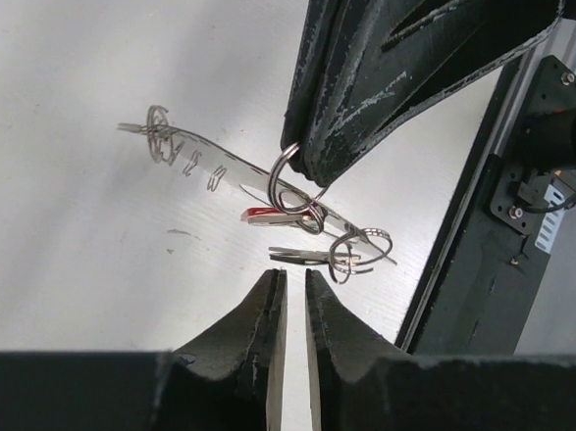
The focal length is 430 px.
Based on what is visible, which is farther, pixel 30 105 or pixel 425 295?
pixel 425 295

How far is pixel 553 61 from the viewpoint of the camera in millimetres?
468

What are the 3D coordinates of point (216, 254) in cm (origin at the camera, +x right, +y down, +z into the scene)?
(-5.9, 3.2, 35.2)

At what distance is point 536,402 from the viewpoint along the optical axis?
0.100 ft

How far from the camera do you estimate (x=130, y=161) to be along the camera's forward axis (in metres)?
0.329

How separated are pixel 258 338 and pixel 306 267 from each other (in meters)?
0.294

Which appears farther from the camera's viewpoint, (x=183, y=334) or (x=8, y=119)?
(x=183, y=334)

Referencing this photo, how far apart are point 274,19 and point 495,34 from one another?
28.5 centimetres

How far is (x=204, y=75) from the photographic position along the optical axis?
34.6cm

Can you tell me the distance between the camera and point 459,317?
440 mm

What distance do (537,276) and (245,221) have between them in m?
0.347

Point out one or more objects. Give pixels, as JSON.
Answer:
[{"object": "keyring", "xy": [272, 186]}, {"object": "red-headed key", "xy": [263, 215]}, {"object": "plain metal key blade", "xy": [300, 254]}]

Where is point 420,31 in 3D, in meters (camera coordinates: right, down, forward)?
(0.032, -0.045, 0.104)

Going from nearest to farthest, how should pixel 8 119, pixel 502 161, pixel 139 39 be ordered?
pixel 8 119 < pixel 139 39 < pixel 502 161

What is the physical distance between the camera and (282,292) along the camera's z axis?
0.393 ft

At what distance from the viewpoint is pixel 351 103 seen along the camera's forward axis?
0.338 ft

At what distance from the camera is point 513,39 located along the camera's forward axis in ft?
0.369

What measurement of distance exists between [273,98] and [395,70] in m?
0.269
